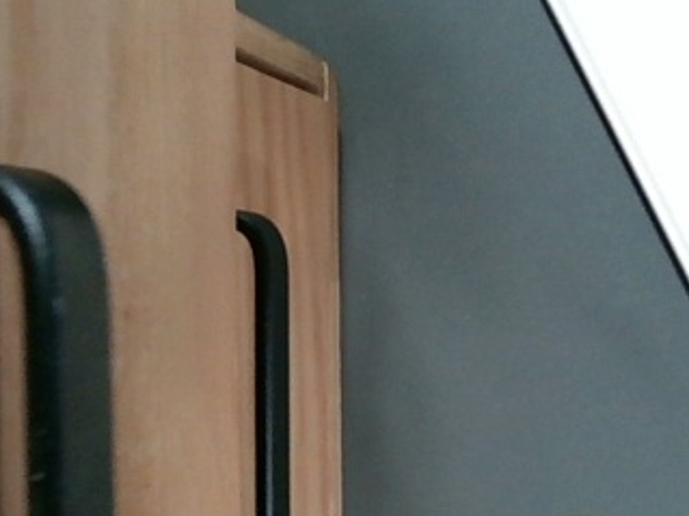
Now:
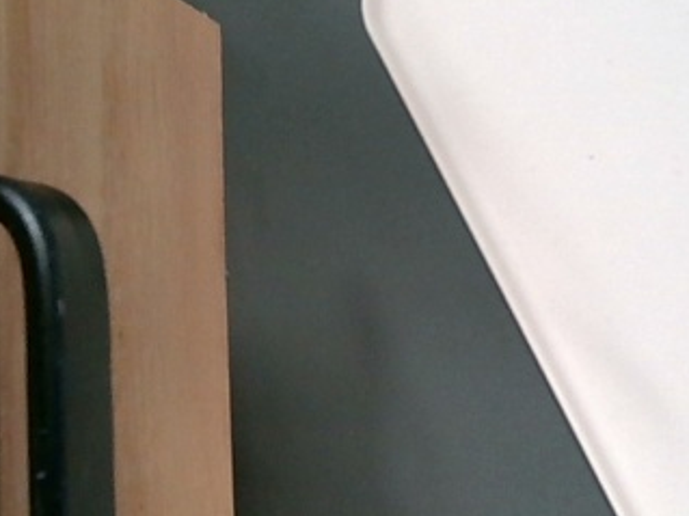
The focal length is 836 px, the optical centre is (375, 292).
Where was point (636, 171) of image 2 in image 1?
out of view
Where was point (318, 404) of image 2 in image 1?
[460, 376]
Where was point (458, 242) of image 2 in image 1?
[626, 207]
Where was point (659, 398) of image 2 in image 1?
out of view
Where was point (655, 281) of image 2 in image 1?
out of view
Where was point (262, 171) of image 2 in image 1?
[402, 124]
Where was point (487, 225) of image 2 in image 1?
[661, 189]
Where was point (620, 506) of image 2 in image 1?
out of view
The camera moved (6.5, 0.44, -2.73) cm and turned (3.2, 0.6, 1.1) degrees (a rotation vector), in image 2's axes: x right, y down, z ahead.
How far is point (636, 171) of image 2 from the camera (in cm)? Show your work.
Match in image 1: out of view, so can't triangulate
Estimated depth ≈ 35.8 cm
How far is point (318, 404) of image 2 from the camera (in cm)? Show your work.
Match in image 1: (460, 376)
Lens distortion: small
Without the rotation = (460, 376) rotated by (-3.2, -0.6, -1.1) degrees = (454, 422)
Parallax in x = 454 - 318 = 136 px
Pixels from centre = 454 - 375 = 79 px
Depth = (focal length × move right - pixels from centre × move ahead) / parallax = (836 × 6.5 - 79 × (-2.73)) / 136 = (5434 - (-215.67)) / 136 = 5649.67 / 136 = 41.5 cm
